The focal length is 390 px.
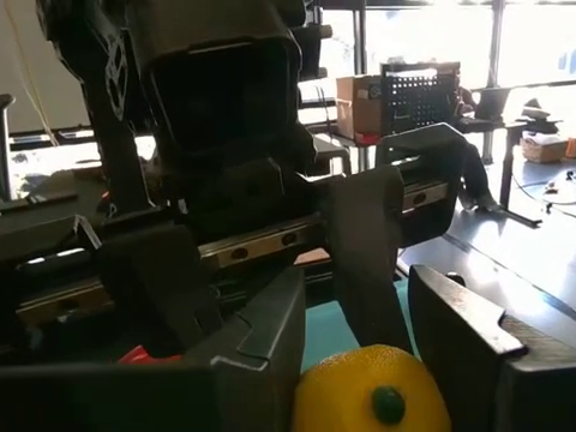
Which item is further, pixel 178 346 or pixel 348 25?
pixel 348 25

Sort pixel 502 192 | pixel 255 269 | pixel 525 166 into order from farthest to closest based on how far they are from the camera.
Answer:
1. pixel 525 166
2. pixel 502 192
3. pixel 255 269

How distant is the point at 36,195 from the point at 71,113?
73.04 inches

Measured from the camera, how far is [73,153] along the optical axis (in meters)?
2.854

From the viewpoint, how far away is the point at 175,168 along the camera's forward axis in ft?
0.505

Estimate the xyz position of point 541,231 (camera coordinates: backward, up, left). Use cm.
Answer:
(-268.8, -11.2, -188.2)

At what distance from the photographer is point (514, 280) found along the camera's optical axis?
217.2 centimetres

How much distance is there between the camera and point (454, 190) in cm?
17.6

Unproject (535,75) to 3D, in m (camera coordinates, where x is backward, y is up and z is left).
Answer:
(-4.180, 1.629, -2.855)

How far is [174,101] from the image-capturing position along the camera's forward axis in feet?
0.443

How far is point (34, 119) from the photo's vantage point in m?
2.650

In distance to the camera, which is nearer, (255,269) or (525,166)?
(255,269)

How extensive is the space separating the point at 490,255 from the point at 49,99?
3007mm

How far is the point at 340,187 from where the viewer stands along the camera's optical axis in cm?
14.3

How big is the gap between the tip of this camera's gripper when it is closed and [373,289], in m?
0.022

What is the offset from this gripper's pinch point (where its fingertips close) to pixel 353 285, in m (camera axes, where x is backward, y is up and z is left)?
(-0.023, -0.004, 0.000)

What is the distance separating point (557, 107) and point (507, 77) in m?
0.846

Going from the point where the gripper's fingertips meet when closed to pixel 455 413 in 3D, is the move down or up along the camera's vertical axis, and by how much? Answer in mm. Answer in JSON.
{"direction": "down", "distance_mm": 22}

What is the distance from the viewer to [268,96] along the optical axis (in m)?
0.144

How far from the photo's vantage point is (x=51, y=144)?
9.258 ft

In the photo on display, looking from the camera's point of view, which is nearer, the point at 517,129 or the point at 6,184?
the point at 6,184

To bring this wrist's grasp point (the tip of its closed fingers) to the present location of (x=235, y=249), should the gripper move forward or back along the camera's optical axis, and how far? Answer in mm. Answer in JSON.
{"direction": "forward", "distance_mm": 51}

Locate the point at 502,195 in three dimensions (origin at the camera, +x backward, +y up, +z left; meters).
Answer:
(-3.137, 0.179, -1.829)

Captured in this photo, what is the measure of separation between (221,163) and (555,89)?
213.84 inches

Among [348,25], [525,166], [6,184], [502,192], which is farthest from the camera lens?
[525,166]

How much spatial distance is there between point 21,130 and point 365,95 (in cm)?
219.1

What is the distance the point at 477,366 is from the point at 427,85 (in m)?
2.471
